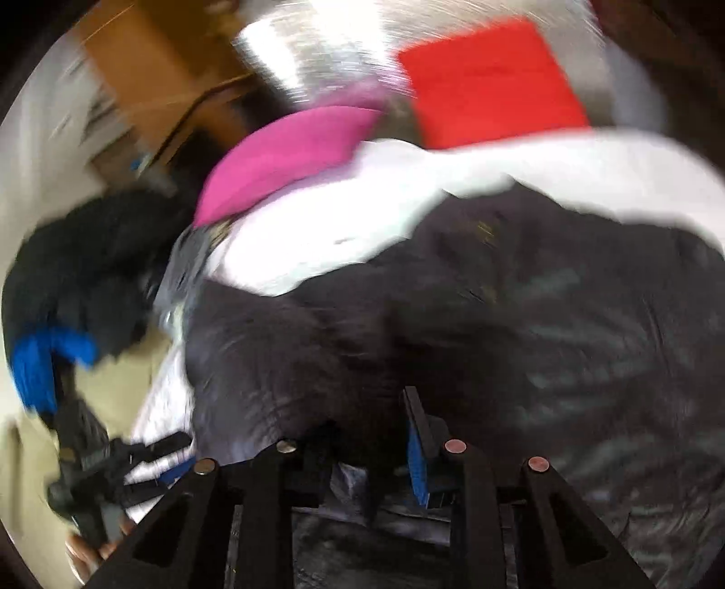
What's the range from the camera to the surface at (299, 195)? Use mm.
Depth: 454 mm.
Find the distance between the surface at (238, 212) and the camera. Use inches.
Around 20 in.
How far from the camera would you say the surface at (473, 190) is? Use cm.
31 cm or so.
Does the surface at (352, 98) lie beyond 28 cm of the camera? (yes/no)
yes
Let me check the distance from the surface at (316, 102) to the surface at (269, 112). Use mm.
Looks like 163 mm.
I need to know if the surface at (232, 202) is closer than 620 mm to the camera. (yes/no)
yes
